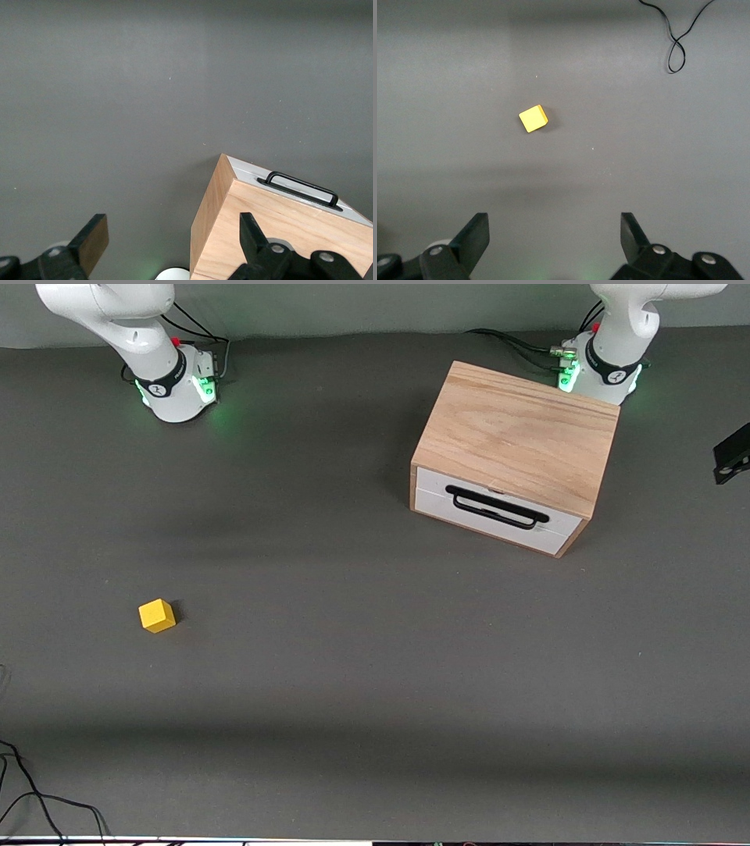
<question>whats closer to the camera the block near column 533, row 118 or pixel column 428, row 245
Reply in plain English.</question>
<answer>The block near column 533, row 118, it seems.</answer>
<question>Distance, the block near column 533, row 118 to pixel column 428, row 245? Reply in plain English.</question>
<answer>Best guess: 520 mm.</answer>
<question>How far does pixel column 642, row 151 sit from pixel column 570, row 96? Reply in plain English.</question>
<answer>I get 241 mm.</answer>
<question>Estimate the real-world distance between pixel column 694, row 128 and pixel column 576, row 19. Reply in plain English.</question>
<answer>~403 mm</answer>
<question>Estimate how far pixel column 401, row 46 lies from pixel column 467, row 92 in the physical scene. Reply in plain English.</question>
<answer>roughly 196 mm</answer>
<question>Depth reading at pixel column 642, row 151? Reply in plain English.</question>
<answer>I'd say 597 mm.</answer>
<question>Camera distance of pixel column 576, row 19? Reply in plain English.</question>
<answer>537 mm.</answer>
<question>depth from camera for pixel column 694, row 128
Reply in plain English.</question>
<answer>That's 580 mm.</answer>
